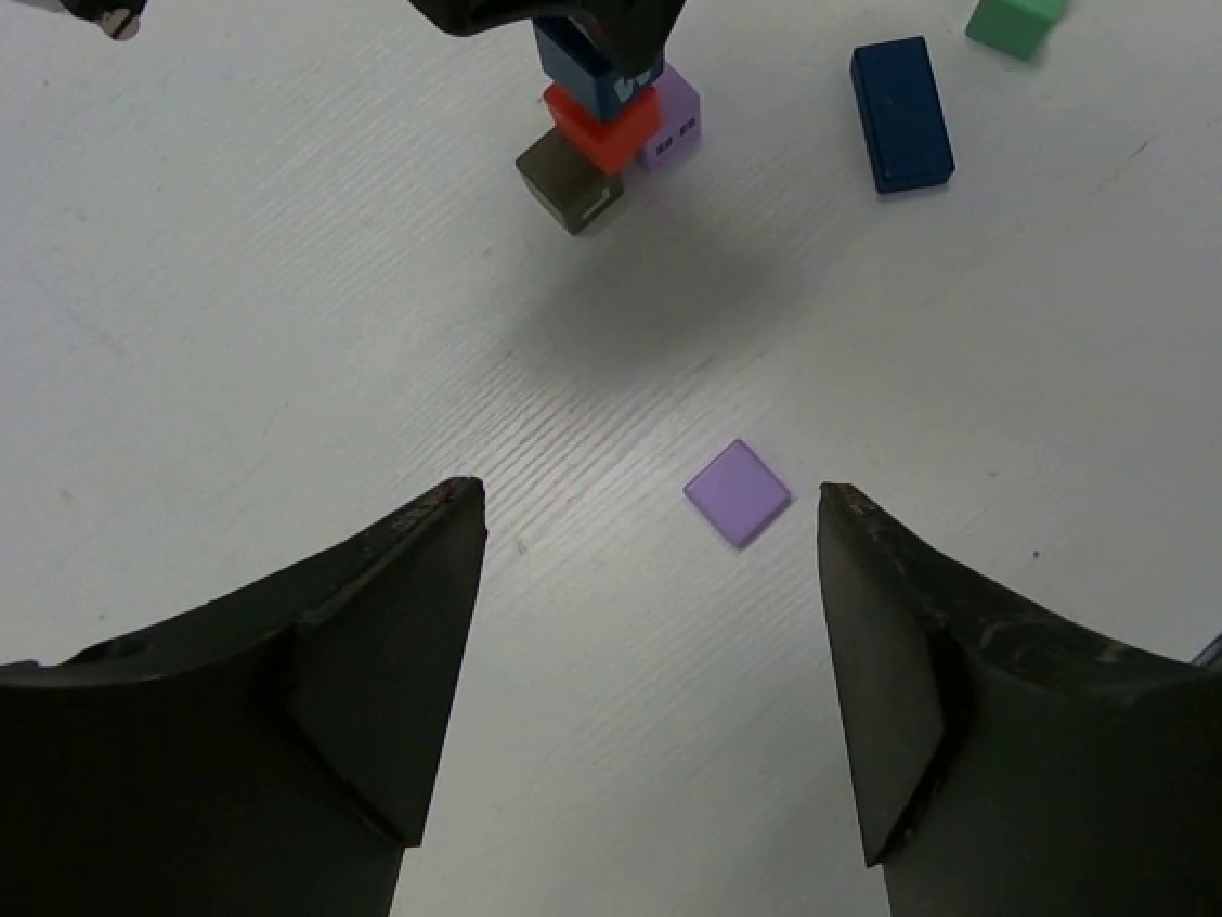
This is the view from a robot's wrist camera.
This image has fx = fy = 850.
Input: Does nudging the dark grey block @ <566, 181> on its left side, as the camera sees it, move it closer or farther, relative to the blue block @ <893, 76>?
Output: closer
Input: After rotating the picture half a turn, is the blue block @ <893, 76> on the left or right of the dark grey block @ <566, 181>?
Output: left
Input: Which of the lilac block @ <733, 493> or the dark grey block @ <566, 181> would a wiper moving downward from the image's top border reach sooner?
Output: the dark grey block
